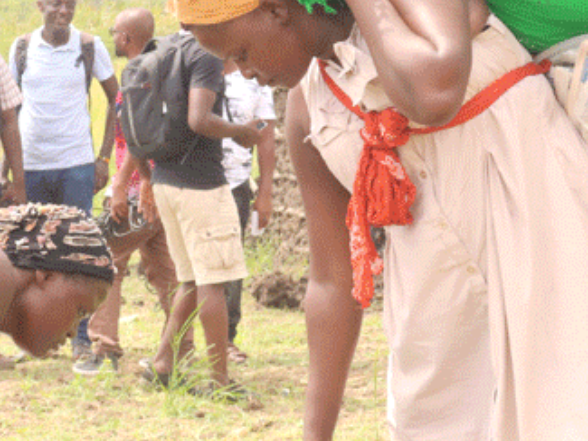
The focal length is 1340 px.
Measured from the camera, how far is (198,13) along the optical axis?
223cm

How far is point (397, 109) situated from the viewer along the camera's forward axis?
218 centimetres

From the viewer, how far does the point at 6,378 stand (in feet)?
22.0

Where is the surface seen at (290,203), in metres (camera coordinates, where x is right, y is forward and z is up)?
(-0.03, 9.97, 0.13)

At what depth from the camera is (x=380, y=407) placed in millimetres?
5940

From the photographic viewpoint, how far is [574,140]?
7.60 ft

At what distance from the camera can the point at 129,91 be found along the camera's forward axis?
20.6 ft

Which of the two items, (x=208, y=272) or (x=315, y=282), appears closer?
(x=315, y=282)

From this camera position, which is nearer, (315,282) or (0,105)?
(315,282)

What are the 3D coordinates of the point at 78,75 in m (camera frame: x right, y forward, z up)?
(-1.22, 7.60, 0.83)

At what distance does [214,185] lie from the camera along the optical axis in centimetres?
626

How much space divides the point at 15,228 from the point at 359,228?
0.73 meters

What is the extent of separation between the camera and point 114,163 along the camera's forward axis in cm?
804

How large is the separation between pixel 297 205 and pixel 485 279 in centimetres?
750

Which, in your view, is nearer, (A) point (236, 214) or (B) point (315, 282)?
(B) point (315, 282)

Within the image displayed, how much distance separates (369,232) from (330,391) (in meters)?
0.35

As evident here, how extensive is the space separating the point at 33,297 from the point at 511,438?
0.97 metres

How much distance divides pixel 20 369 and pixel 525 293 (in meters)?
5.05

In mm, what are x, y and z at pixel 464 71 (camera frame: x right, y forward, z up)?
(257, 2037, 226)

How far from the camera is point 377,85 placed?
7.28ft

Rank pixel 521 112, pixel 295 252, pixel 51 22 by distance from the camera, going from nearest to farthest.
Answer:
pixel 521 112 < pixel 51 22 < pixel 295 252

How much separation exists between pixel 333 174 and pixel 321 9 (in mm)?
320

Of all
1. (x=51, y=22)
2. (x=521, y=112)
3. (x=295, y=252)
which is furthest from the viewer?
(x=295, y=252)
